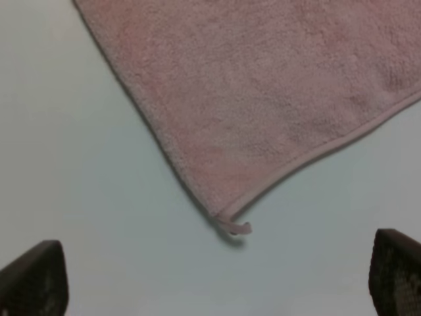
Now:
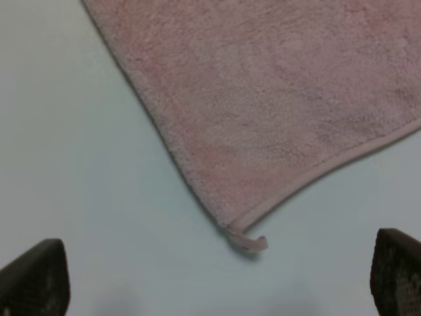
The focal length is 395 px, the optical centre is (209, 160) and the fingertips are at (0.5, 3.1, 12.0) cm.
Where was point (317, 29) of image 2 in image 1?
[283, 48]
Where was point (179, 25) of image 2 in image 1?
[171, 46]
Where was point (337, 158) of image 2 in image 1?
[306, 155]
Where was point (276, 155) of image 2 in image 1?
[255, 153]
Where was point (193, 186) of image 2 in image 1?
[185, 181]
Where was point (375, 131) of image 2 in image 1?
[336, 132]
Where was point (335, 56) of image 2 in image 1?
[299, 70]
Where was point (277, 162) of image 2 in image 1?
[256, 160]
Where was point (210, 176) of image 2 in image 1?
[201, 172]
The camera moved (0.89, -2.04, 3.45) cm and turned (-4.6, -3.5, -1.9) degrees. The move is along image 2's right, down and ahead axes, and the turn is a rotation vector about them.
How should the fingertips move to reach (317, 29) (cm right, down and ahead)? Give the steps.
In image 1: (283, 48)
Lens distortion: small
Without the rotation = (283, 48) rotated by (4.6, 3.5, 1.9) degrees = (315, 14)
Disparity in y = 14 − 29 = -15 px
Pixels from centre = 14 − 160 = -146 px
Depth = (focal length × move down − pixels from centre × move ahead) ÷ disparity = (395 × (-2.04) − (-146) × 3.45) ÷ (-15) = (-805.8 − (-503.7)) ÷ (-15) = -302.1 ÷ (-15) = 20.1 cm
Right of the camera = (x − centre x) × depth ÷ focal length = (317 − 209) × 20.1 ÷ 395 = 5.5 cm
Down from the camera = (y − centre y) × depth ÷ focal length = (29 − 160) × 20.1 ÷ 395 = -6.7 cm
From the fingertips = (right, down, depth) − fingertips = (5.5, -6.7, 20.1) − (0.5, 3.1, 12.0) = (5.0, -9.8, 8.1) cm
Between the fingers? no
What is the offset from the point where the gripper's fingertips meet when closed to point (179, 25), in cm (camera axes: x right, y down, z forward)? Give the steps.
In image 1: (171, 46)
Lens distortion: small
Without the rotation = (171, 46) rotated by (4.6, 3.5, 1.9) degrees = (199, 10)
Disparity in x = 199 − 179 = 20 px
Pixels from centre = 199 − 209 = -10 px
Depth = (focal length × move right − pixels from centre × move ahead) ÷ disparity = (395 × 0.89 − (-10) × 3.45) ÷ 20 = (351.55 − (-34.5)) ÷ 20 = 386.05 ÷ 20 = 19.3 cm
Right of the camera = (x − centre x) × depth ÷ focal length = (179 − 209) × 19.3 ÷ 395 = -1.5 cm
Down from the camera = (y − centre y) × depth ÷ focal length = (25 − 160) × 19.3 ÷ 395 = -6.6 cm
From the fingertips = (right, down, depth) − fingertips = (-1.5, -6.6, 19.3) − (0.5, 3.1, 12.0) = (-2.0, -9.7, 7.3) cm
Between the fingers? no
